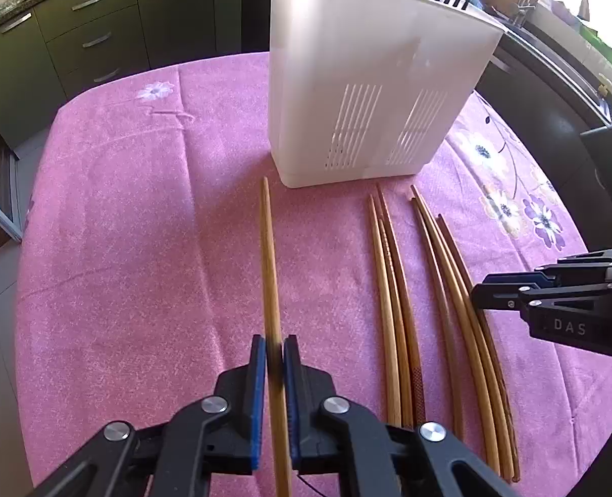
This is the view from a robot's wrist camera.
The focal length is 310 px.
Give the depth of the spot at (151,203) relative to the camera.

The spot at (151,203) sits 0.213 m from the camera.

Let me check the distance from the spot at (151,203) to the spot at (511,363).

The distance from the spot at (151,203) to the spot at (511,363) is 0.306 m.

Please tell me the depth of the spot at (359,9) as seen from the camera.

The depth of the spot at (359,9) is 0.113 m.

